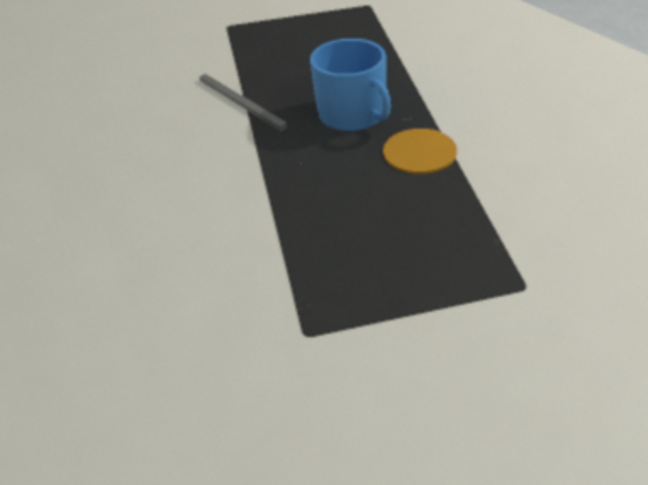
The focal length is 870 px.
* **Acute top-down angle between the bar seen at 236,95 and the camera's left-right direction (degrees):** 50 deg
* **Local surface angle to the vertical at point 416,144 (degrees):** 90 deg
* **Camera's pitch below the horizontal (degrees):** 41 deg
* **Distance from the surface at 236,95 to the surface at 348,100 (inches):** 7.2 inches
